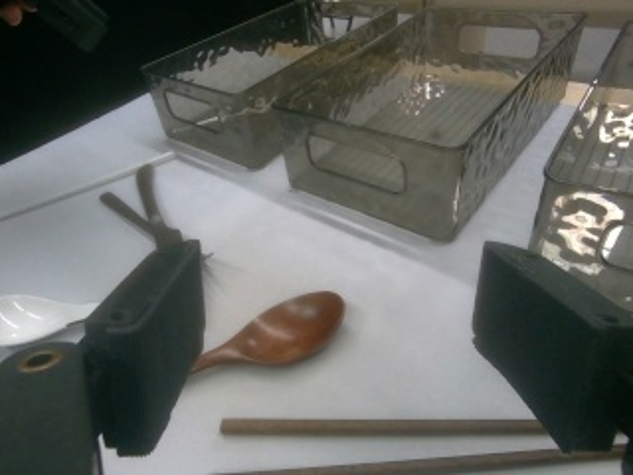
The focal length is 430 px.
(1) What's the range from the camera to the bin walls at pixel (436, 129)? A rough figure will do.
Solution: 415 millimeters.
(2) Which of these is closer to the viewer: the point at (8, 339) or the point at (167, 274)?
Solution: The point at (167, 274).
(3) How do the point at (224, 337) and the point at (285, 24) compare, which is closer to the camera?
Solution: The point at (224, 337).
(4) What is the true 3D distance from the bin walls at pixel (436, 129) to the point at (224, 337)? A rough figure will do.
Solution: 281 millimeters.
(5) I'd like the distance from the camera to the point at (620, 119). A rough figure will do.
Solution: 392 millimeters.
